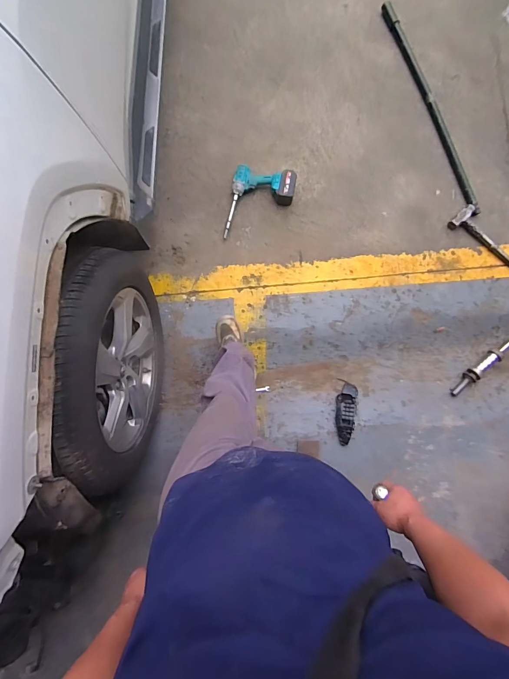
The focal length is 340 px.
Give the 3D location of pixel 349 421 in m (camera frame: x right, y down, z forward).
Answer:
(0.378, 0.325, 1.360)

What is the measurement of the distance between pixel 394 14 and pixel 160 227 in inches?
53.30

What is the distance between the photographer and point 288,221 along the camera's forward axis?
4.798ft

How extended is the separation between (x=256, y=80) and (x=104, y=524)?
189.0cm

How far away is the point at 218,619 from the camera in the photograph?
10.05 inches

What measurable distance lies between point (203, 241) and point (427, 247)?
3.088 feet

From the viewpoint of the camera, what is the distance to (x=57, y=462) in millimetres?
747

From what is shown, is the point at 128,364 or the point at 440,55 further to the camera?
the point at 440,55

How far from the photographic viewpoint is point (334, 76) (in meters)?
1.499

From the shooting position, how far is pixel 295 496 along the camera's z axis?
0.370 metres

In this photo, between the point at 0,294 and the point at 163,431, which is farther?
the point at 163,431

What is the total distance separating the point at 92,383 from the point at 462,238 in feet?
4.934

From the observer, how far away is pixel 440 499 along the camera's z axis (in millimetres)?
1370

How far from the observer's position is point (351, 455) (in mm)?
1357

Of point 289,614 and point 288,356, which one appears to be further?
point 288,356

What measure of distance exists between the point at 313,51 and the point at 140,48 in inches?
31.58

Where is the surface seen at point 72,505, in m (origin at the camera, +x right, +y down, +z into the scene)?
(-0.389, 0.355, 0.734)

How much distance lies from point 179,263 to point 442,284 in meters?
1.102

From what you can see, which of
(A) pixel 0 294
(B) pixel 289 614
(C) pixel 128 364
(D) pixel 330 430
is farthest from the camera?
(D) pixel 330 430

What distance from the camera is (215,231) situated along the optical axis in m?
1.453

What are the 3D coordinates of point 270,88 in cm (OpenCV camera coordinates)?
(6.8, -107.8, 147.4)

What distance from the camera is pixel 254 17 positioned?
1510 mm

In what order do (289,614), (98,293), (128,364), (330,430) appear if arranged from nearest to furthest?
(289,614) < (98,293) < (128,364) < (330,430)
